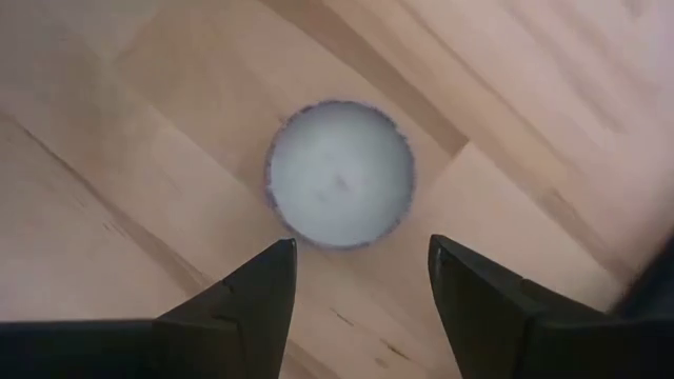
The picture puts pixel (x=404, y=307) at a depth of 17 centimetres.
Measured from the camera, pixel (x=61, y=285) is 15 centimetres away.
By my estimate, pixel (x=461, y=93) is 17 centimetres from the camera.
The camera is separated from pixel (x=97, y=118) by 16 centimetres.
